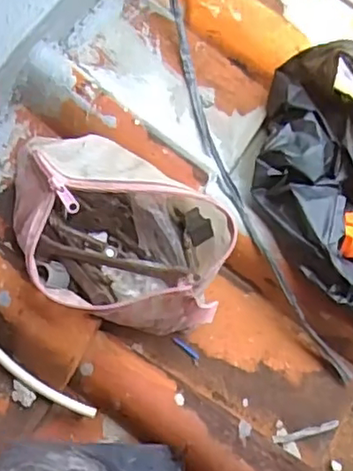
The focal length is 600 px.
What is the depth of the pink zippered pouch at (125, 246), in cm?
52.6
